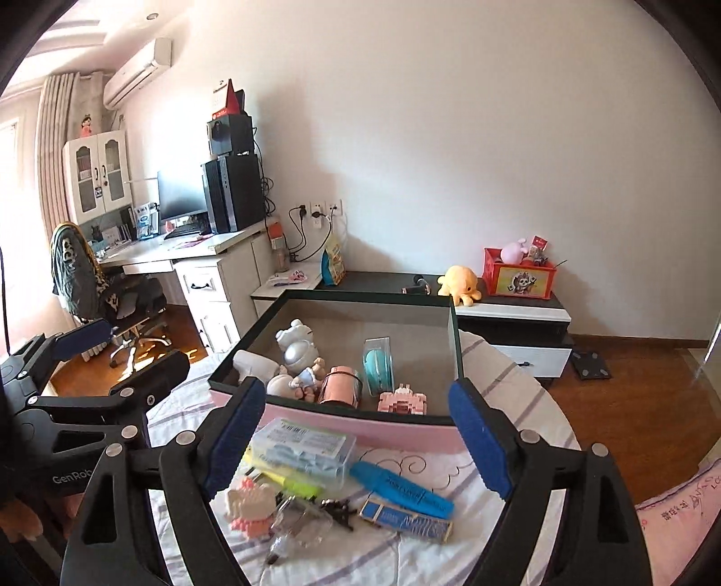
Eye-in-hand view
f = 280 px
Operator: Which one is closer to the lens, the surface at <447, 133> or the surface at <308, 244>, in this image?
Robot: The surface at <447, 133>.
Operator: In this picture, how far from the camera is the surface at <387, 428>? Roughly is fine.
Robot: 0.24 meters.
Operator: Please report the distance between the lens and the surface at <480, 291>. Roughly is fine.
Robot: 1.18 meters.
Operator: distance camera the surface at <517, 134>
Roughly is fine.
Robot: 0.95 meters.
Operator: depth from camera for the surface at <289, 92>
Roughly is fine.
Robot: 1.09 meters.
Operator: Depth to the surface at <374, 181>, please. Roughly is fine.
Robot: 1.25 meters.
